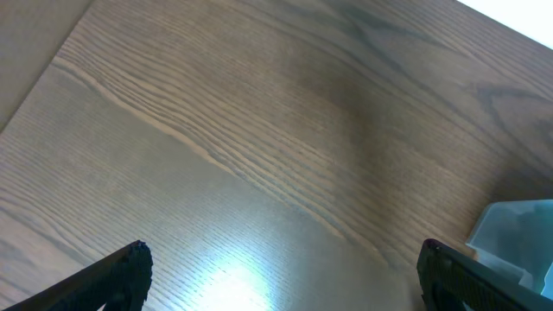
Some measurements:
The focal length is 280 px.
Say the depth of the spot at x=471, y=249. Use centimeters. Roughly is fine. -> 34 cm.
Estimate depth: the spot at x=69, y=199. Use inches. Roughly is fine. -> 14 in.
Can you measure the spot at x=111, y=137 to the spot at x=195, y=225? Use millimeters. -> 159 mm.
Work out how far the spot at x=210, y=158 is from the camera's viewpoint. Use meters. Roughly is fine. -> 0.36 m.
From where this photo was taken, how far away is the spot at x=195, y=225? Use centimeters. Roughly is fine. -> 35 cm.
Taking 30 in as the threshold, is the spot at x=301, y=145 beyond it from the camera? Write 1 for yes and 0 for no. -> 0
